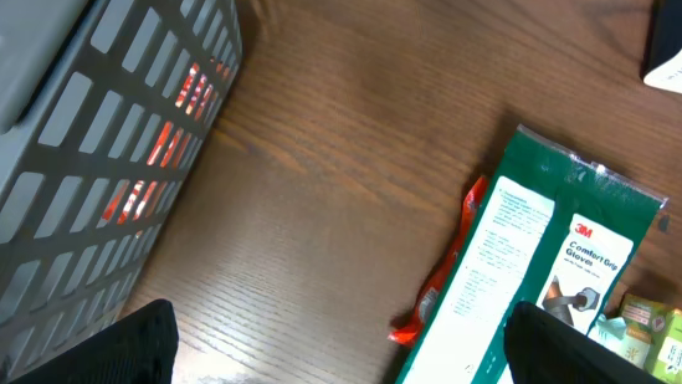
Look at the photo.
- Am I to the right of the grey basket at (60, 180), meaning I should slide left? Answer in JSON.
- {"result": true}
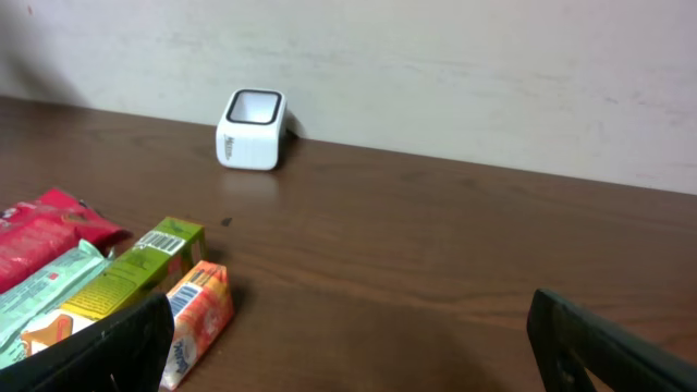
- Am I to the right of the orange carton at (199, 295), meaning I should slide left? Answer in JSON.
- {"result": true}
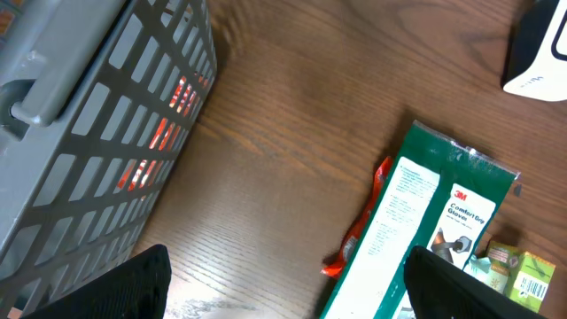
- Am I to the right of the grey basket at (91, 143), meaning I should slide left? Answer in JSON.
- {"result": true}
